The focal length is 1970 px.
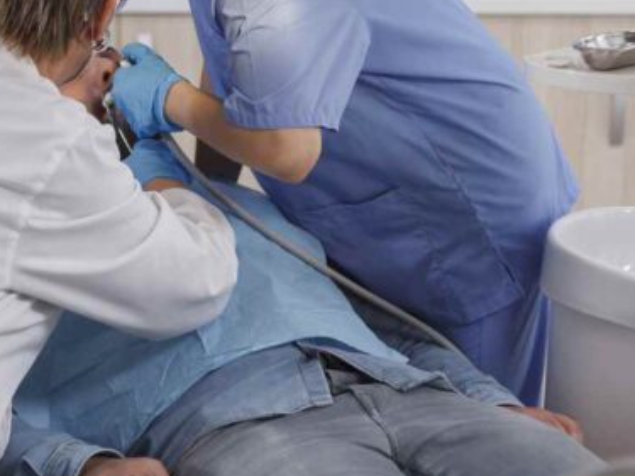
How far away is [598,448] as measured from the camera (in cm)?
215

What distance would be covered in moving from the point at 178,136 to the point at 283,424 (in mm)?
1690

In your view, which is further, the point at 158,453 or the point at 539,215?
the point at 539,215

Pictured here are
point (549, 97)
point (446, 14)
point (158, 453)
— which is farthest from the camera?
point (549, 97)

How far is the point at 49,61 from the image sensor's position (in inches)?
70.6

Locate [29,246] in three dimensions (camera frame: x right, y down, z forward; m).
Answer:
(-0.25, 0.01, 1.70)

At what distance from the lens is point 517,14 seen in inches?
142

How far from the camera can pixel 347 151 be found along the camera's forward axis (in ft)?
7.41

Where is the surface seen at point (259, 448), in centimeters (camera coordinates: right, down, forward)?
(-5, 19, 182)

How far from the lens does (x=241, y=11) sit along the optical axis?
2.10 meters

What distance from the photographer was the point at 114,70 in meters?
2.01

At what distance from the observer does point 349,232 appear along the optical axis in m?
2.30

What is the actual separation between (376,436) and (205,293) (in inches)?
8.3

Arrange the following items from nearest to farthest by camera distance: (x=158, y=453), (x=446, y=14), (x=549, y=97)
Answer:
(x=158, y=453)
(x=446, y=14)
(x=549, y=97)

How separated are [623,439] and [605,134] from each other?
1.69 metres

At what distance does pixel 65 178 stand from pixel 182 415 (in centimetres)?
32

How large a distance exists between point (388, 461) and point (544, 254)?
1.68 ft

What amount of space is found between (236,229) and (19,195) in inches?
17.7

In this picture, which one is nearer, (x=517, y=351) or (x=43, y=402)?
(x=43, y=402)

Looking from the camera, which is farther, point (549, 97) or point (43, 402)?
point (549, 97)

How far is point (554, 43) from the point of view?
12.0 ft

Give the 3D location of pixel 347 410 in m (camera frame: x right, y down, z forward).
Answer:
(0.03, 0.17, 1.90)

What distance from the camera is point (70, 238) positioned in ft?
5.64
